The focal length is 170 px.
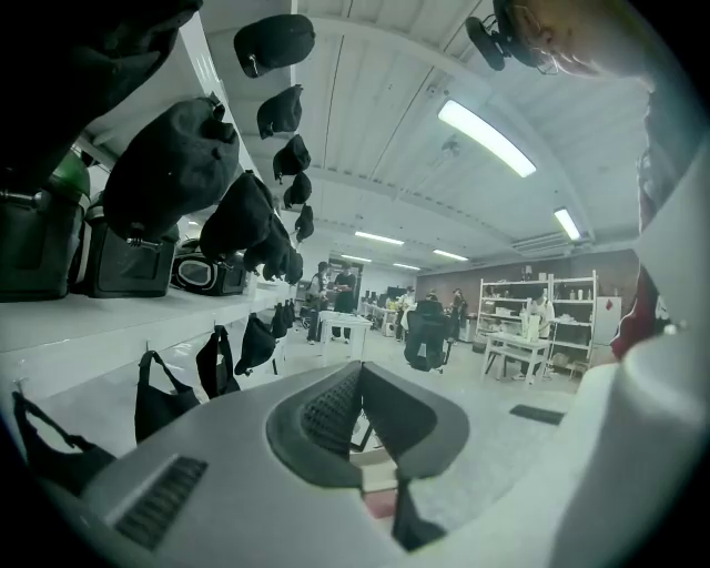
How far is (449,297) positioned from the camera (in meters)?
4.588

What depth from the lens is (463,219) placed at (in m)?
2.790

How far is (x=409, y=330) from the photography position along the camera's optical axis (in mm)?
1930

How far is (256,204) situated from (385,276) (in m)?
4.491

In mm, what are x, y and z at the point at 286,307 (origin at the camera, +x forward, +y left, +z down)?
(1262, 551, 225)

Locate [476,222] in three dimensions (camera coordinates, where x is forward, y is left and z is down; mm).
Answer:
(2867, -2427, -1157)

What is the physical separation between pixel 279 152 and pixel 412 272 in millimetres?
4581

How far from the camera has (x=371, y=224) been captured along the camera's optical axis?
395.4 cm

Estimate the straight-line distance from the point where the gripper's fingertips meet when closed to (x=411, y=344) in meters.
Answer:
2.040

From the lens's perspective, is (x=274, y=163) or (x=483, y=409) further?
(x=483, y=409)

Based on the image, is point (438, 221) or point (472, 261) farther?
point (472, 261)

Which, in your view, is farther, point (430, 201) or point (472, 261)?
point (472, 261)

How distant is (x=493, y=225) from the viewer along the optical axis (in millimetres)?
2858

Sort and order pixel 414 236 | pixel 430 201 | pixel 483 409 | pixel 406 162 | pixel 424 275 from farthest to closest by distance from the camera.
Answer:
pixel 424 275 → pixel 414 236 → pixel 430 201 → pixel 406 162 → pixel 483 409

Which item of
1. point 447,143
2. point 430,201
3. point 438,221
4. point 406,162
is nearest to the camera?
point 447,143

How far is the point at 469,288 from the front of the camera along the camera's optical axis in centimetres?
427.5

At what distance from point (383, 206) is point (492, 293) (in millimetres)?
3646

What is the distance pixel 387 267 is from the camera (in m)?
4.722

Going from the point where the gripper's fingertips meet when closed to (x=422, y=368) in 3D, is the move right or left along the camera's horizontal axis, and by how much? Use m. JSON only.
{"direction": "right", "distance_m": 0.746}

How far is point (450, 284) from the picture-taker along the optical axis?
4674 mm

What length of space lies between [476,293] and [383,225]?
322.1 centimetres

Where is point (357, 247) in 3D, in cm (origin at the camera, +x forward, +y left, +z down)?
(457.2, -4.1, -87.8)

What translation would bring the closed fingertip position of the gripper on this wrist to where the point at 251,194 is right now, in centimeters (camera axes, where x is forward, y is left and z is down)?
(21.4, 24.9, -24.9)

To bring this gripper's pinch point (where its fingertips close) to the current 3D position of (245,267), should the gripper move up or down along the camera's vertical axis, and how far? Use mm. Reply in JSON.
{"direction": "up", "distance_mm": 97}

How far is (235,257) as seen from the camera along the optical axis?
65.1cm

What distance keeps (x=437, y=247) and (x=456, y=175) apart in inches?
103.43

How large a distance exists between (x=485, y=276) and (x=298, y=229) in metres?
4.843
